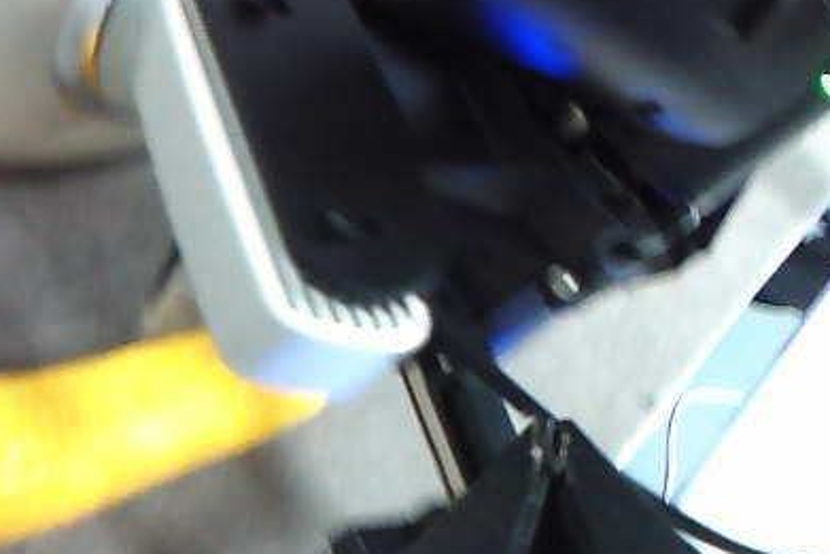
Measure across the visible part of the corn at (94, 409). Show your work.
Real span: about 4.2 cm
Opposite edges: (80, 359), (120, 500)
Span in the image = sqrt((120 - 80)^2 + (500 - 359)^2) = 147 px
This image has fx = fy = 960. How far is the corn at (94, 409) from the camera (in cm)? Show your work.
Depth = focal length * real span / span in the image = 960 * 4.2 / 147 = 27.4 cm
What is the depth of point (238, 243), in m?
0.14
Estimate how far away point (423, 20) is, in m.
0.14
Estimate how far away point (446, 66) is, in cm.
16.5
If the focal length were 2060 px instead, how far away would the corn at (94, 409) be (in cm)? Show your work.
Depth = focal length * real span / span in the image = 2060 * 4.2 / 147 = 58.9 cm
